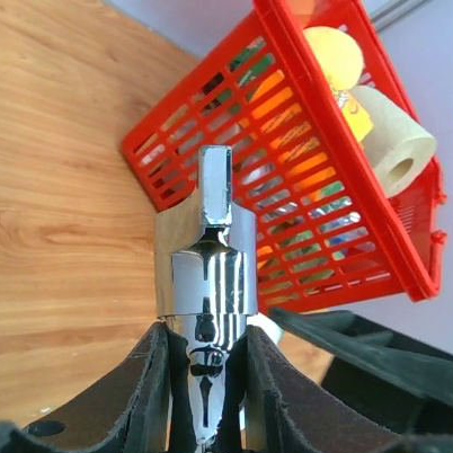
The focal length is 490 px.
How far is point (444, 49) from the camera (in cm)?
80.6
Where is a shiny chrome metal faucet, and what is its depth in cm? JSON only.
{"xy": [205, 230], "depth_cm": 12.3}
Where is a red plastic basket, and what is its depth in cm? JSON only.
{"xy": [348, 241], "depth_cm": 46.1}
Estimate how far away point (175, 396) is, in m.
0.124
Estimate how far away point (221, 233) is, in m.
0.125
